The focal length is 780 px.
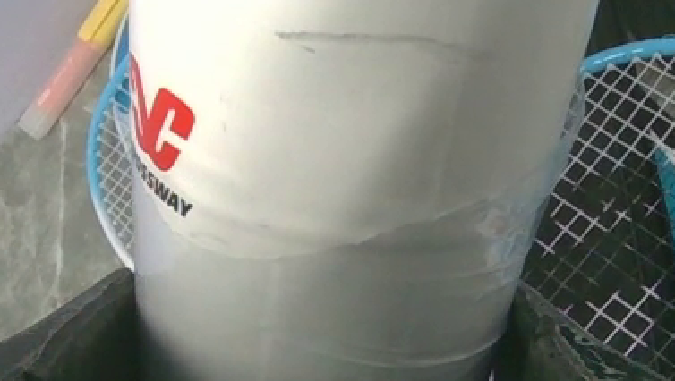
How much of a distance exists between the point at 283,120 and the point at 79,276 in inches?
17.16

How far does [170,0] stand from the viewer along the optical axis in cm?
8.2

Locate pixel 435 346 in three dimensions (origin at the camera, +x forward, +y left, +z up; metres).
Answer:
(0.101, -0.013, -0.021)

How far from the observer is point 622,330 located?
29.9cm

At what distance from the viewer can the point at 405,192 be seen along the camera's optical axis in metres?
0.085

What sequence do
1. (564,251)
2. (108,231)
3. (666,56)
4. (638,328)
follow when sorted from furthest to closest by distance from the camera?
(108,231) > (666,56) > (564,251) > (638,328)

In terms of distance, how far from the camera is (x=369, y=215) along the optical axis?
3.39 inches

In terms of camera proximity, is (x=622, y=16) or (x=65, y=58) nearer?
(x=622, y=16)

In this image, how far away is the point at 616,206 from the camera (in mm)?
321

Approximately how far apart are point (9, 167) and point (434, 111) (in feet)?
1.692

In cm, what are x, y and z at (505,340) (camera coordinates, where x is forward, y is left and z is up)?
(12.9, -2.8, -2.5)

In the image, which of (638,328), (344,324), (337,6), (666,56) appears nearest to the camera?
(337,6)

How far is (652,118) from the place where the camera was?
334mm

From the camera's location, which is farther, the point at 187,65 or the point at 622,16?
the point at 622,16

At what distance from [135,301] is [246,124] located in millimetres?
57

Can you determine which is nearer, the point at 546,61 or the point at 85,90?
the point at 546,61

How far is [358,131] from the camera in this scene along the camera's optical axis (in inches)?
3.17

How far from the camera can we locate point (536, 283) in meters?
0.323

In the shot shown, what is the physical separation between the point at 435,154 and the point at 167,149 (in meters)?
0.032

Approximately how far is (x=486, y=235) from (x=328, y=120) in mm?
26

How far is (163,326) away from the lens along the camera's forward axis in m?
0.110

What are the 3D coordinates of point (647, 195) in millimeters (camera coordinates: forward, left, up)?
(319, -129, -2)

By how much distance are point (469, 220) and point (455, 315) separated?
0.052 feet
